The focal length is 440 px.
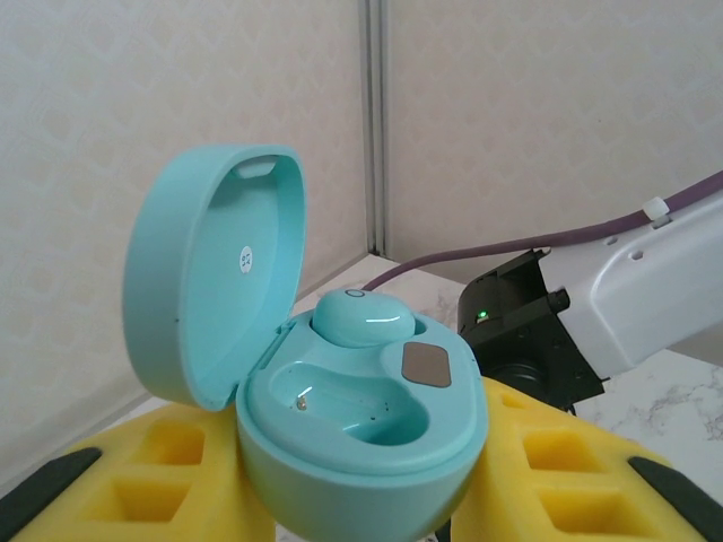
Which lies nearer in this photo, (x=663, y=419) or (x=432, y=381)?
(x=432, y=381)

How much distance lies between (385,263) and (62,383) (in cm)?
53.8

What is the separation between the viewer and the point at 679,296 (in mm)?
194

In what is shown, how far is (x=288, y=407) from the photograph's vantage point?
0.063 metres

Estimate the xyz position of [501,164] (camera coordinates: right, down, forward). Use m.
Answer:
(0.228, -0.171, 0.708)

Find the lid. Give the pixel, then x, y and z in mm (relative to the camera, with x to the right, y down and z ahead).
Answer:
[209,288], at (-26, 3, 75)

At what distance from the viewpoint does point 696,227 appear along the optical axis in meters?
0.186

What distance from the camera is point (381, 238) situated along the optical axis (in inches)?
35.72

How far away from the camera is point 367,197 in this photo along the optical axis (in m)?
0.869

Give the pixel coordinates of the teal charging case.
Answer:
(362, 434)

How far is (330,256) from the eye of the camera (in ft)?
2.736

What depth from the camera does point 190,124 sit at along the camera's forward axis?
1.715ft

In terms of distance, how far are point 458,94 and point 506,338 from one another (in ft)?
1.921

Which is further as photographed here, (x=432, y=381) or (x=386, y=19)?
(x=386, y=19)

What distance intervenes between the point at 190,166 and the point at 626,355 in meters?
0.221

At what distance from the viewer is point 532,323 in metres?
0.209

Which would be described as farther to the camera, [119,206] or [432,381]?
[119,206]

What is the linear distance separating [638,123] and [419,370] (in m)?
0.645

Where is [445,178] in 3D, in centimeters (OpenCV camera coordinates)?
(15.3, -16.1, 77.9)
